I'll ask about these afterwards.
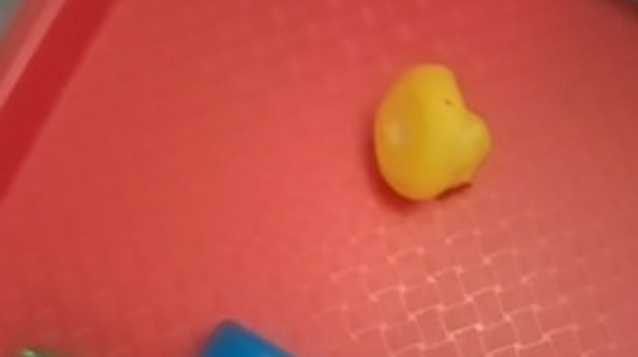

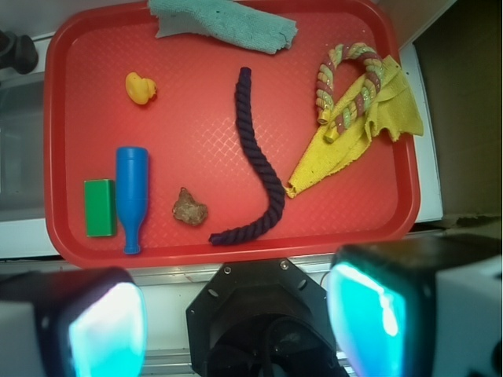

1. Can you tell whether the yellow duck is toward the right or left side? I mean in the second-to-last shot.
Right.
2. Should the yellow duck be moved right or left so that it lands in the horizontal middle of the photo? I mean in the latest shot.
Right.
